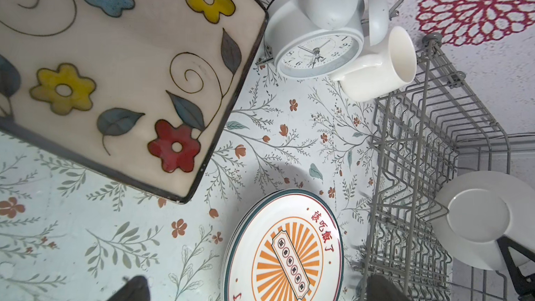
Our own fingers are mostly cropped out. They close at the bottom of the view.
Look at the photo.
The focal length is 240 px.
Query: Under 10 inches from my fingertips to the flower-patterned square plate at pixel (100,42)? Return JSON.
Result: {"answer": true}
